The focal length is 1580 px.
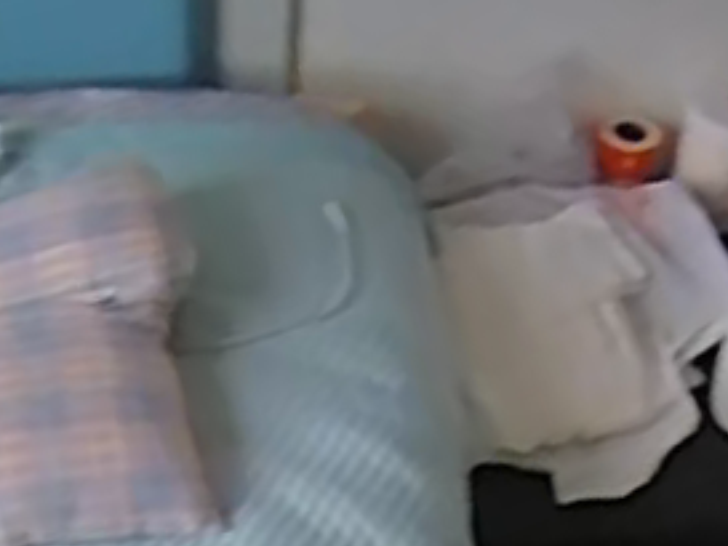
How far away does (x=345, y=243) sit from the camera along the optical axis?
3.780 feet

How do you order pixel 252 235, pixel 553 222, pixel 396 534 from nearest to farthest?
pixel 396 534 < pixel 252 235 < pixel 553 222

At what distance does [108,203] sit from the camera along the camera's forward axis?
1053 millimetres

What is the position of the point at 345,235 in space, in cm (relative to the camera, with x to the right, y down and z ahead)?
(-1.4, -2.7, 115.9)

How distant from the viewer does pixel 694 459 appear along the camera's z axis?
3.966ft

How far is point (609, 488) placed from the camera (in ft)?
3.86

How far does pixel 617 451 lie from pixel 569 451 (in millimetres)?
36

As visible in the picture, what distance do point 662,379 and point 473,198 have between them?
224mm

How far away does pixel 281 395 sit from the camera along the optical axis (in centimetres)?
102.8

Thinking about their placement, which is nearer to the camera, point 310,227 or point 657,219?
point 310,227

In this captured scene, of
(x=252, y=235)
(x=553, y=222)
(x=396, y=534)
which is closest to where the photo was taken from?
(x=396, y=534)

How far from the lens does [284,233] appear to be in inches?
46.44

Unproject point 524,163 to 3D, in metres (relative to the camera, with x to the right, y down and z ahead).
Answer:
(0.139, -0.095, 1.397)

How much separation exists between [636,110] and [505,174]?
131mm

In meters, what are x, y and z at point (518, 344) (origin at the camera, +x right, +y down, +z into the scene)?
(0.121, 0.057, 1.242)

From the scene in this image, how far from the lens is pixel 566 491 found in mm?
1175

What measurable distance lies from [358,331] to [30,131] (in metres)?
0.32

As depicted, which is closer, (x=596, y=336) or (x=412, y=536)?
(x=412, y=536)

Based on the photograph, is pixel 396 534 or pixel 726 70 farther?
pixel 726 70

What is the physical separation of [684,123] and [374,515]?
588 millimetres

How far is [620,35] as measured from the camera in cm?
137.1

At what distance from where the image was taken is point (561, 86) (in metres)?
1.36

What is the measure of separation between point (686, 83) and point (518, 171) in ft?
0.56
